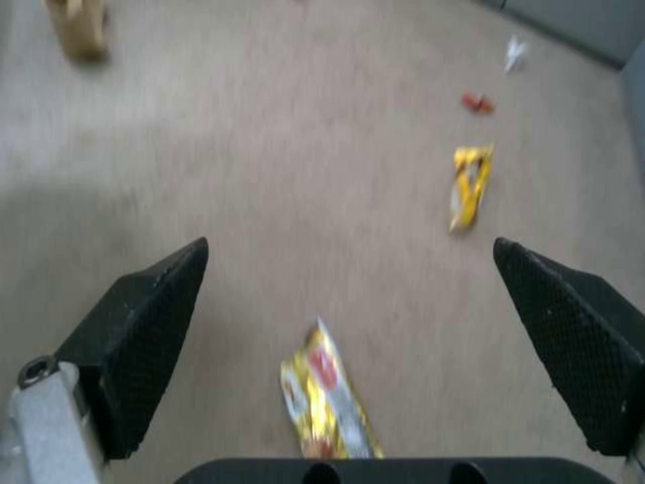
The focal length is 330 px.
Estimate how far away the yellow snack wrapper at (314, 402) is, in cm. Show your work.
True size ≈ 6.1 cm
Opposite edges: (289, 414), (351, 387)
Size in pixels = √((351 − 289)² + (414 − 387)²) = 68 px
Depth = focal length × true size / size in pixels = 330 × 6.1 / 68 = 29.6 cm
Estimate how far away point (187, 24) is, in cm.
63.3
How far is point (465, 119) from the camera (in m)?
0.636
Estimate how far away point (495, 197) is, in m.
0.528
